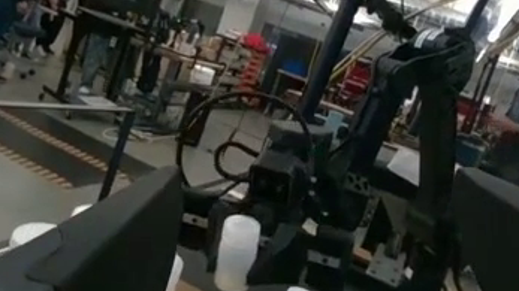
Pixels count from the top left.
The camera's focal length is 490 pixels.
In the end effector frame, the vertical misalignment between the approach axis and the bottle at pixel (237, 254) is 18.6 cm down.
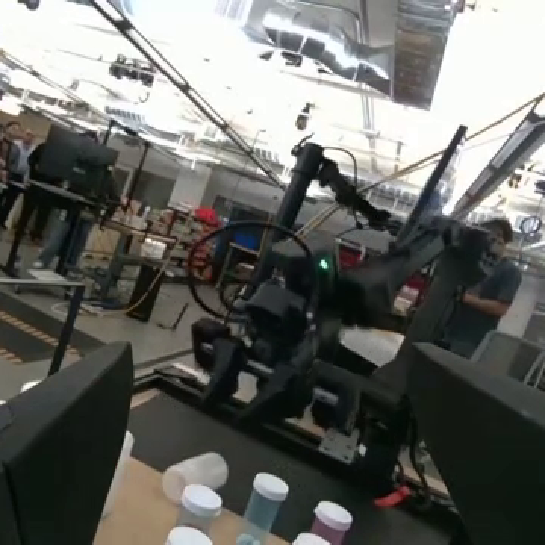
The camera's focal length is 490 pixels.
In the end effector frame, the vertical misalignment between the approach axis and the cap at pixel (270, 485) is 22.2 cm down.
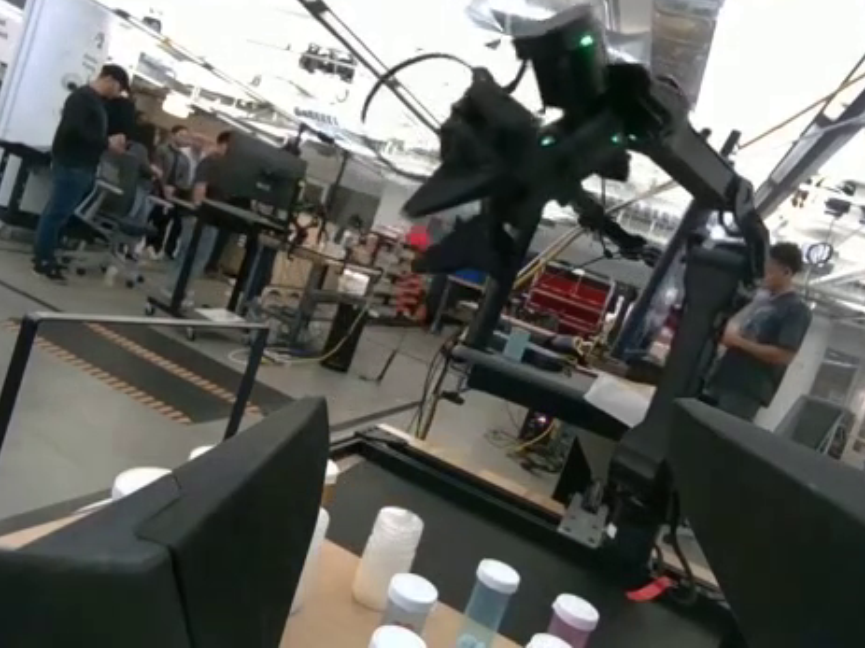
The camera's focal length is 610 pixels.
In the end effector frame, the vertical misalignment between the approach axis and the frosted white bottle at pixel (389, 553) is 22.0 cm down.
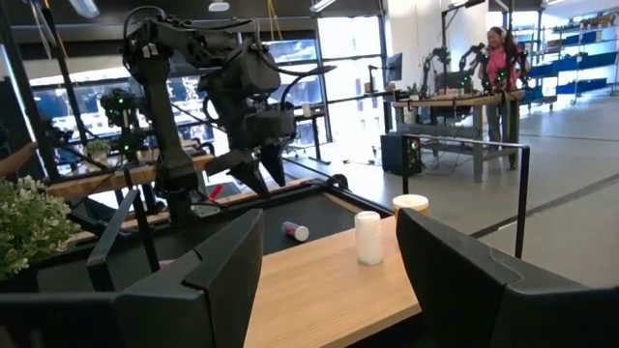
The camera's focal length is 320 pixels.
In the end effector frame, the vertical misalignment between the approach axis and the white bottle at pixel (368, 235) is 17.3 cm down.
